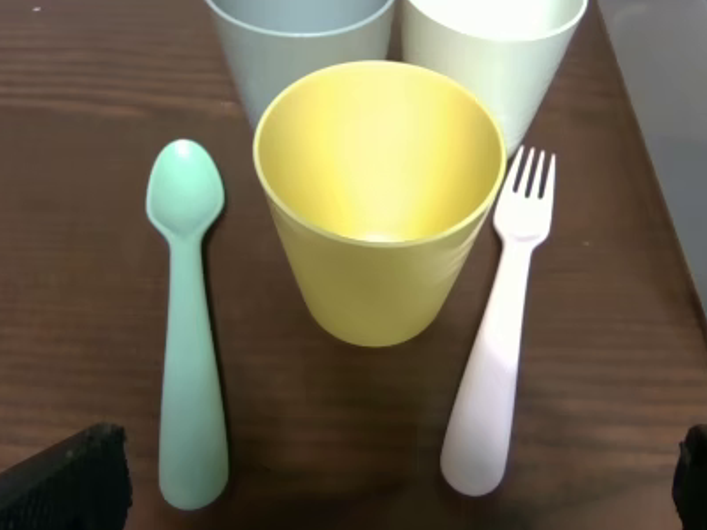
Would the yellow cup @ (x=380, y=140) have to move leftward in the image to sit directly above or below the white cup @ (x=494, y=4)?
no
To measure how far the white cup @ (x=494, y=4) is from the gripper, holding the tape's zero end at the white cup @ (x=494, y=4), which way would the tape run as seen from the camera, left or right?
left
